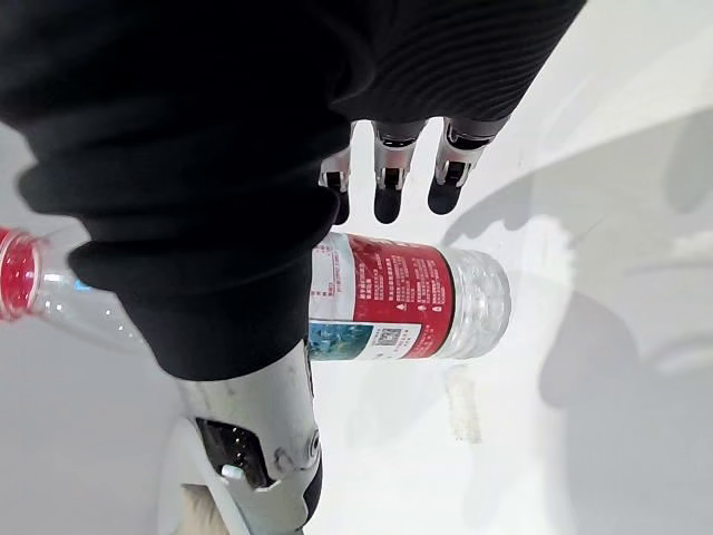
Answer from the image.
Q1. how far is the surface at 302,424 from the surface at 283,511 in real life
Roughly is fine.
A1. 2 cm

Q2. need distance the surface at 301,343 to the surface at 357,330
Roughly is fine.
A2. 7 cm

Q3. From this vantage point, how far off is the surface at 159,351? Roughly is fine.
A3. 6 cm

